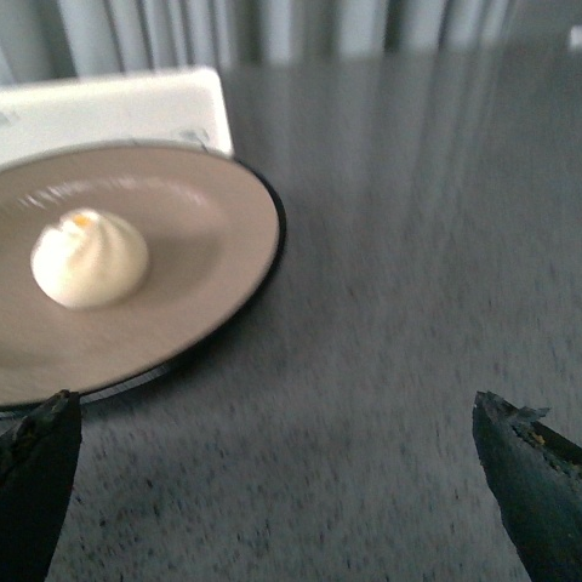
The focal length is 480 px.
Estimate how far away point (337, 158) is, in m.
0.410
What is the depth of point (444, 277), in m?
0.280
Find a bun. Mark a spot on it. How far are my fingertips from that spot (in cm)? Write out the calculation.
Where the fingertips would meet: pixel (264, 405), depth: about 10.0 cm
Bun: pixel (90, 257), depth: about 23.2 cm
Ahead = object depth - fingertip depth = 23.2 - 10.0 = 13.2 cm
Right of the fingertips: about -7.3 cm
Down from the fingertips: about -4.1 cm
Total distance = sqrt(ahead^2 + right^2 + down^2) = sqrt(13.2^2 + (-7.3)^2 + (-4.1)^2) = 15.6 cm
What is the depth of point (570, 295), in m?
0.259
